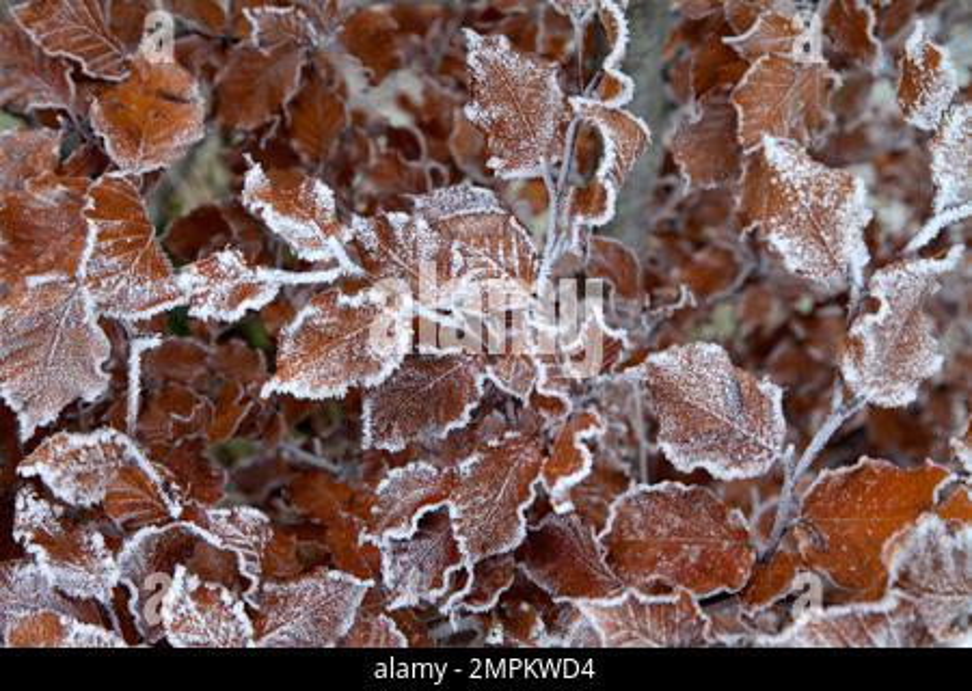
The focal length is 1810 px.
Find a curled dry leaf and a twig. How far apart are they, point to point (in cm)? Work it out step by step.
Curled dry leaf: at (897, 333), depth ≈ 64.5 cm
Twig: at (806, 463), depth ≈ 64.9 cm
Offset in the image plane ≈ 5.6 cm
Depth offset = 64.9 − 64.5 = 0.4 cm
Total distance = √(offset in the image plane² + depth offset²) = √(5.6² + 0.4²) = 5.6 cm
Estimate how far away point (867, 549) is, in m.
0.632
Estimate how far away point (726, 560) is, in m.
0.656
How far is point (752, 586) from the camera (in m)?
0.657
